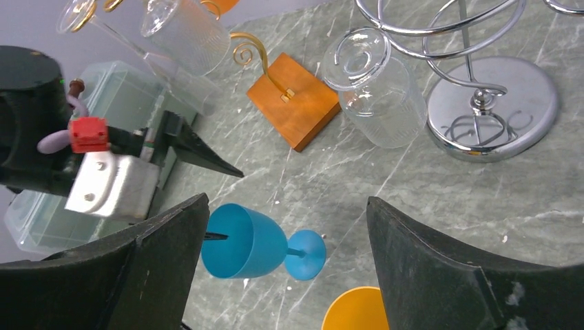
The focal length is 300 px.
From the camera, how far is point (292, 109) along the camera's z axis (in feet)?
1.820

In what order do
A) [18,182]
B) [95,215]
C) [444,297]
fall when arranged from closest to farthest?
[444,297]
[95,215]
[18,182]

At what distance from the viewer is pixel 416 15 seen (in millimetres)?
507

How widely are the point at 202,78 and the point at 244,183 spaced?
0.215 metres

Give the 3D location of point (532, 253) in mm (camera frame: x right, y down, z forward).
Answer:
(250, 95, 313)

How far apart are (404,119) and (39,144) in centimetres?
29.9

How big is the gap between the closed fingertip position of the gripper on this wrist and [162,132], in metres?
0.155

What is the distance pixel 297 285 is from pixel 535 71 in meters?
0.421

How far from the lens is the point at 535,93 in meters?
0.351

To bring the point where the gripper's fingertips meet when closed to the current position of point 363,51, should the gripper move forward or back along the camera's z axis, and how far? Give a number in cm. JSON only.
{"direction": "forward", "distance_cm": 7.9}

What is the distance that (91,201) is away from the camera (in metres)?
0.183

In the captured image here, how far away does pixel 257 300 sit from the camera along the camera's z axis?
1.553 ft

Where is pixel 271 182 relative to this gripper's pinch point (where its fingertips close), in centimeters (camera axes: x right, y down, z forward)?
(-4.1, 1.6, 39.7)

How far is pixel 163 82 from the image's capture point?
431mm

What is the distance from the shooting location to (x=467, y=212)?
0.359 meters

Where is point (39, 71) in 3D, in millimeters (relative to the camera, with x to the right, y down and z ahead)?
(-185, -66, 211)

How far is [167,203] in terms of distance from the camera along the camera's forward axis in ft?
2.285

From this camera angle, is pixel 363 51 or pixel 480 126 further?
pixel 480 126

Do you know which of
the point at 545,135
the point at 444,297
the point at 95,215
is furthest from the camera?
the point at 545,135

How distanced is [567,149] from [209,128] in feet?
2.102

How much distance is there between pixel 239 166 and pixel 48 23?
552mm

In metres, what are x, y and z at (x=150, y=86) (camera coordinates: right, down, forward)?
(-0.322, -0.170, 0.652)

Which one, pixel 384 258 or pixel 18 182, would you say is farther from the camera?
pixel 18 182

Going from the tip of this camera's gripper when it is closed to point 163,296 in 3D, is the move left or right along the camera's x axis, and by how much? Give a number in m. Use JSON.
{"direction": "left", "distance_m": 0.040}

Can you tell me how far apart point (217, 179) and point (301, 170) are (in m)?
0.208

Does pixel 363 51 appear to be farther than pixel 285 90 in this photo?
No

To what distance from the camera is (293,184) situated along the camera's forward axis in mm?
518
